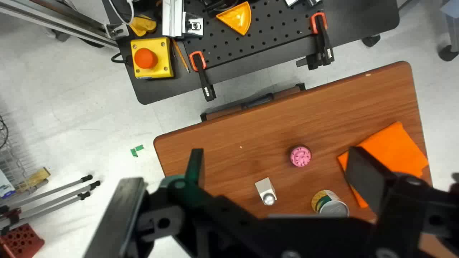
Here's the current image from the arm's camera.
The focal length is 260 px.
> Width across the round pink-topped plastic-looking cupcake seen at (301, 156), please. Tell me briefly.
Width-wise, the round pink-topped plastic-looking cupcake seen at (301, 156) comes in at 4.8 cm.
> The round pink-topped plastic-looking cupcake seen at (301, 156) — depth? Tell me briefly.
From the lens, the round pink-topped plastic-looking cupcake seen at (301, 156) is about 59.3 cm away.
